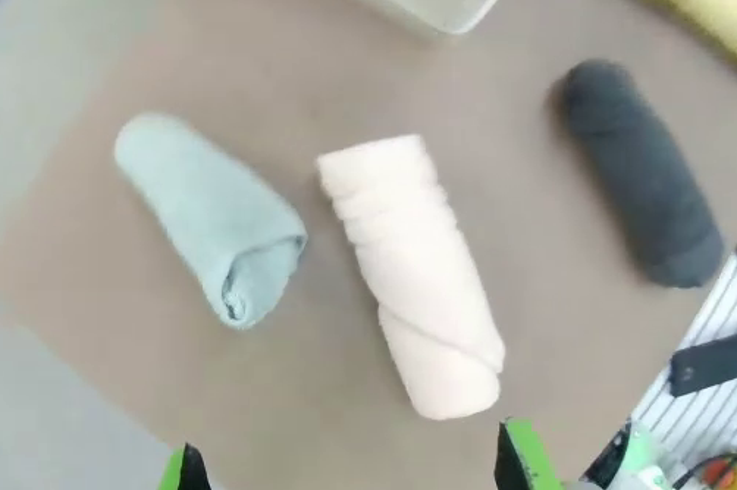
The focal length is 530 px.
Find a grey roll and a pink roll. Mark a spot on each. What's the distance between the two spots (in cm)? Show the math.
Grey roll: pixel (676, 242), depth ~ 35.5 cm
Pink roll: pixel (389, 198), depth ~ 36.8 cm
Gap across the image ~ 24.7 cm
Depth gap = 36.8 - 35.5 = 1.3 cm
Distance = sqrt(gap across the image**2 + depth gap**2) = sqrt(24.7**2 + 1.3**2) = 24.7 cm
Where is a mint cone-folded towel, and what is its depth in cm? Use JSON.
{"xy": [235, 232], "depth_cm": 28.3}
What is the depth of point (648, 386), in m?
0.430
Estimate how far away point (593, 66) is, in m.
0.361
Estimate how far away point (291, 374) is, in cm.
45.8
